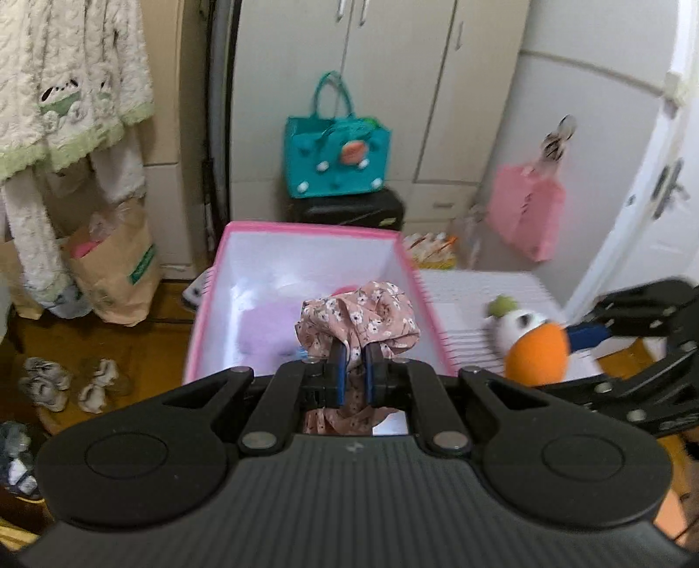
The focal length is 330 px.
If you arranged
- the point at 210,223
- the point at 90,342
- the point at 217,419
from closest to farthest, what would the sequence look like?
the point at 217,419, the point at 90,342, the point at 210,223

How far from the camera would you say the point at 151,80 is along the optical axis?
2.343ft

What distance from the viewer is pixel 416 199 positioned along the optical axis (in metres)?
1.299

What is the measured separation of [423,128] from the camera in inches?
43.06

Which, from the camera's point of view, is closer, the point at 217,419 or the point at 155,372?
the point at 217,419

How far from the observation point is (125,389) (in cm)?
84.8

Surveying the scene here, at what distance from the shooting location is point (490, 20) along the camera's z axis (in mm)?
850

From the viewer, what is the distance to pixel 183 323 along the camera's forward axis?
1.119 metres

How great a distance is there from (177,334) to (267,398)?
1220 mm

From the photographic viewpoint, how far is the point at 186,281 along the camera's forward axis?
1.308 m

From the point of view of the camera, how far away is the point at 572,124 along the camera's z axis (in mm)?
842

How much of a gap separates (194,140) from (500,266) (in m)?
1.313

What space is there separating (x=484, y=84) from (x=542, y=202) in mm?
509

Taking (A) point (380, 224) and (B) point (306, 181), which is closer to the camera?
(B) point (306, 181)

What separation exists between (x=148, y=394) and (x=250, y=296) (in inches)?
32.36

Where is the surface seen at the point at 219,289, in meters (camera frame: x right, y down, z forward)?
(-0.135, 0.020, 0.312)

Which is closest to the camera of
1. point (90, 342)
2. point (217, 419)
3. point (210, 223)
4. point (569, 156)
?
point (217, 419)

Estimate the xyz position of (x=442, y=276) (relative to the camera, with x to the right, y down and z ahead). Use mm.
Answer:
(152, 11, 534)

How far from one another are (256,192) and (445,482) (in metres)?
1.098

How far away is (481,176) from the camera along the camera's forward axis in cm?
132.1

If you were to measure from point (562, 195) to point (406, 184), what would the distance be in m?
0.596

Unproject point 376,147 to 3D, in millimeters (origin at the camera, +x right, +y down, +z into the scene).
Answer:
(71, -352, 899)
